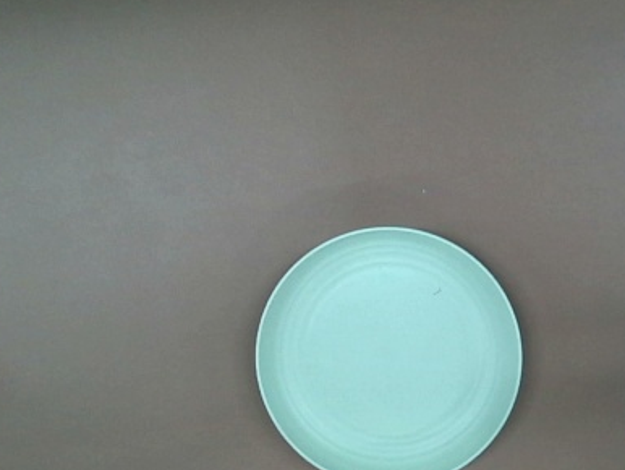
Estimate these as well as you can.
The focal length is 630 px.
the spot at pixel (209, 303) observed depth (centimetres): 57.8
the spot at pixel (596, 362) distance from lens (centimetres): 52.2
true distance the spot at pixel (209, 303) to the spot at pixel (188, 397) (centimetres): 9.0
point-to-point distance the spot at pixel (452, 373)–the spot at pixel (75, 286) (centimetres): 35.0
